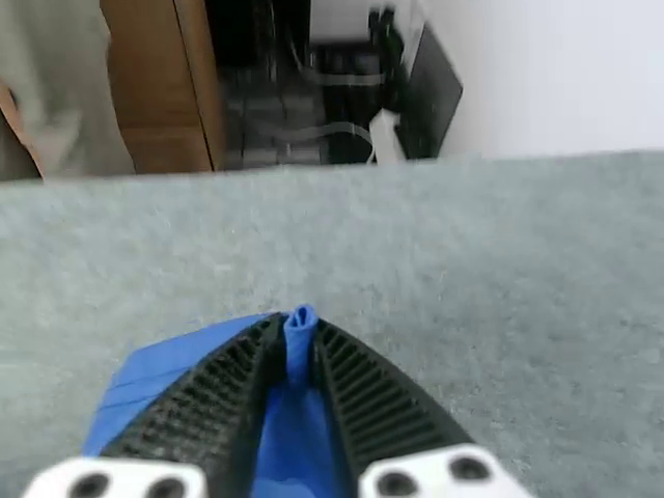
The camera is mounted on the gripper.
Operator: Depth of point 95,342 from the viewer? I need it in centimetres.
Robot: Depth: 34.8 centimetres.
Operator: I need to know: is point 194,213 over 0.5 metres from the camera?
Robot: no
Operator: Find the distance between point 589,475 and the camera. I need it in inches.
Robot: 12.0 inches, roughly.
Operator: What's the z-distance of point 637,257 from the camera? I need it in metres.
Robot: Approximately 0.386 metres.
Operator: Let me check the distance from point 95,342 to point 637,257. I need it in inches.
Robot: Estimated: 16.9 inches.
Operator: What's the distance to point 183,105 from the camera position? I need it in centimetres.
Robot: Maybe 97.3 centimetres.
